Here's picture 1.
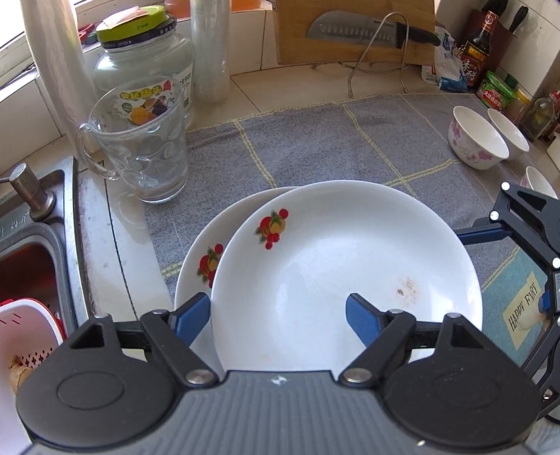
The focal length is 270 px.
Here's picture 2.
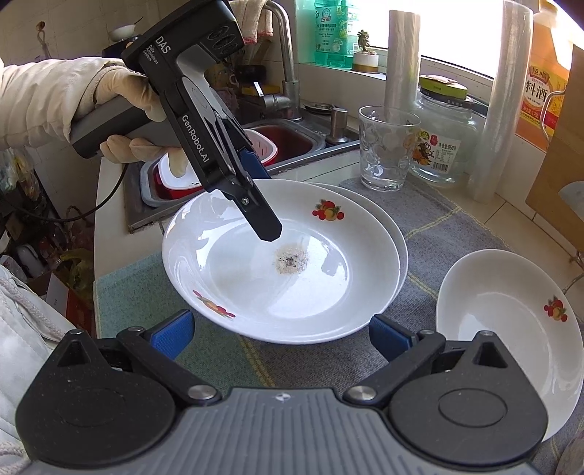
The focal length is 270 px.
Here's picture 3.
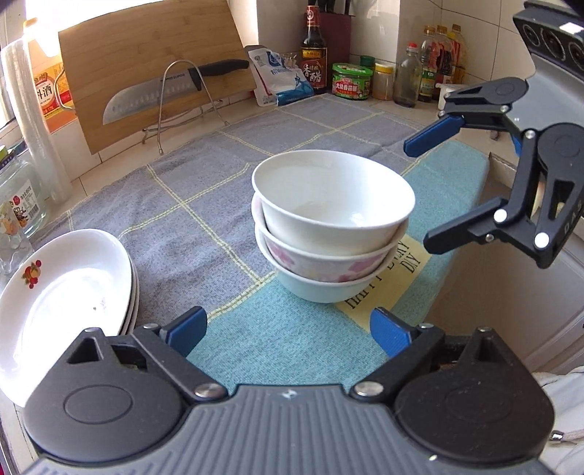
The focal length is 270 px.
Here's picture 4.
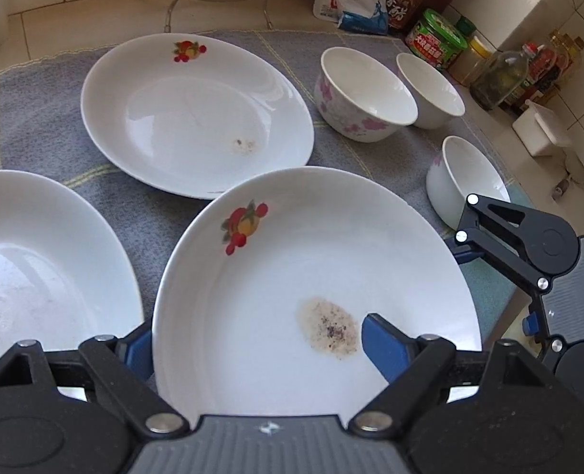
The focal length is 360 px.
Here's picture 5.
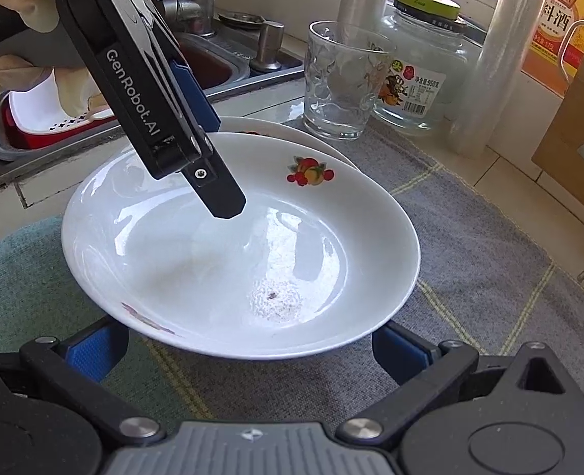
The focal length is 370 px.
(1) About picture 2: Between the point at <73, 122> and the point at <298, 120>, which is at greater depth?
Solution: point at <298, 120>
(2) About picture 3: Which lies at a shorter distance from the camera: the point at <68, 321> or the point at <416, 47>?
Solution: point at <68, 321>
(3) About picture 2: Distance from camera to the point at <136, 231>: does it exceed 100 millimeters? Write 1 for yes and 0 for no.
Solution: 1
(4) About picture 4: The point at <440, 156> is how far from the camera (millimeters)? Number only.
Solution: 326
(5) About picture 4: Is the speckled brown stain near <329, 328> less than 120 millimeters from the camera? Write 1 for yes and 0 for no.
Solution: 0
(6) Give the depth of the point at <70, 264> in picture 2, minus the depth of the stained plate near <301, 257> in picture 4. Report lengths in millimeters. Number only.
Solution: 989
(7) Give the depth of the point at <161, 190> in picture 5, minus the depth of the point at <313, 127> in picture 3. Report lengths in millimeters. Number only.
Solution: -284
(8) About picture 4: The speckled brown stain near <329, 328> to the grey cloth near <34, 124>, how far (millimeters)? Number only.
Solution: 251
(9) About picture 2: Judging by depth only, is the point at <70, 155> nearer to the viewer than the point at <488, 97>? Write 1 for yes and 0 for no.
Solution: 0
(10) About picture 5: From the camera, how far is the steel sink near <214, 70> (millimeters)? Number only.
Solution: 442
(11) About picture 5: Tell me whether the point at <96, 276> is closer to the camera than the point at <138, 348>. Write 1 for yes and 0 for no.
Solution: 1
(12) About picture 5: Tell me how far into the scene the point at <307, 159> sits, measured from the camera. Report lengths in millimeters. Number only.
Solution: 202
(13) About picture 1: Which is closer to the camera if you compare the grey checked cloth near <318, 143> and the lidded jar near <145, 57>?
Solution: lidded jar
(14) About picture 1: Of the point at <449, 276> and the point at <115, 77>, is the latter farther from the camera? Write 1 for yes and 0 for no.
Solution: 1
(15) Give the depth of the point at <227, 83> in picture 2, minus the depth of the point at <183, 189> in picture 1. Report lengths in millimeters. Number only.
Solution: 603
